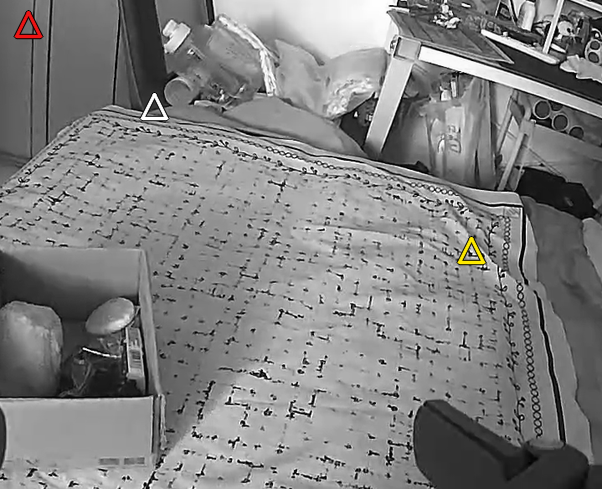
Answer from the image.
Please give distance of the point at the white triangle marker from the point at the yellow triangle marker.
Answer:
0.688 m
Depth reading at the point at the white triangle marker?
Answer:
1.207 m
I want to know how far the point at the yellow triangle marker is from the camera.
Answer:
0.893 m
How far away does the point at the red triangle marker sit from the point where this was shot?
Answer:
1.551 m
